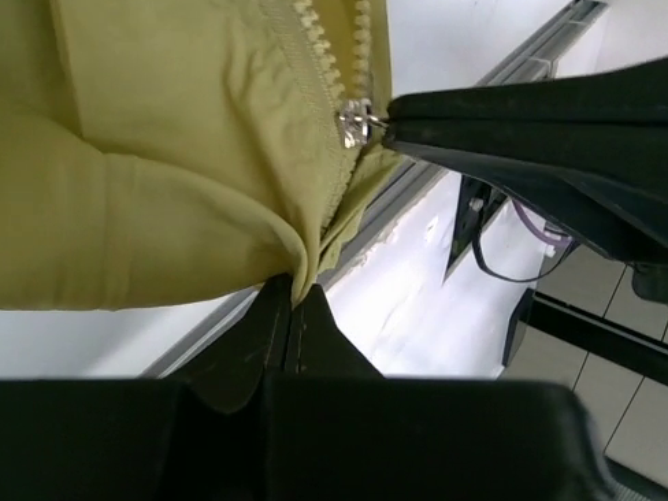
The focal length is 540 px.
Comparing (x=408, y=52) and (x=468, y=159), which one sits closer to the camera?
(x=468, y=159)

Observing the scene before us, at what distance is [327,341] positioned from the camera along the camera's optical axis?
9.9 cm

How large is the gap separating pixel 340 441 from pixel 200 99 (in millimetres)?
107

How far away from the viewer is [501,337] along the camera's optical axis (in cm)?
80.7

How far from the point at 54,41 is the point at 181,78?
0.03 metres

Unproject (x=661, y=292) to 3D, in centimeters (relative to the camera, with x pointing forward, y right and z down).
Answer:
(14.6, 8.8, 1.1)

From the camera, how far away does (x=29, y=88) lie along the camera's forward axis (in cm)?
11.9

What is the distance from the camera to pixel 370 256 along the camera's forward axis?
0.32m

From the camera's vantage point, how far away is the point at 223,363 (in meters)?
0.09

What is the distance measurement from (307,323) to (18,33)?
9.0 centimetres

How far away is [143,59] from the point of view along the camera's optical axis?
11.6cm

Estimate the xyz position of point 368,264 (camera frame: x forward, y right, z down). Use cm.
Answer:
(32.5, 2.1, 0.8)

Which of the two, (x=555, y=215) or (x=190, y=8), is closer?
(x=190, y=8)

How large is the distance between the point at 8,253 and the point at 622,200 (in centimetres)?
13.3

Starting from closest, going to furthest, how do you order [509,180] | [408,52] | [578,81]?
1. [578,81]
2. [509,180]
3. [408,52]

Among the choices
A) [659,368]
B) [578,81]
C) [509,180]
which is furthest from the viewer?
[659,368]

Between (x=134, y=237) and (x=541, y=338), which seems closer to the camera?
(x=134, y=237)

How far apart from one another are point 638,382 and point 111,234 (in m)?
3.27

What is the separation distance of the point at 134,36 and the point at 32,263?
5.4 centimetres

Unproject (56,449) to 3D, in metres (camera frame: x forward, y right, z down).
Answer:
(0.031, -0.016, 0.012)

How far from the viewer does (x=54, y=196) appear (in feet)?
0.37

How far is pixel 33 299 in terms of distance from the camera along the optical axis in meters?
0.12

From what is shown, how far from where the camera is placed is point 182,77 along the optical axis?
0.394ft
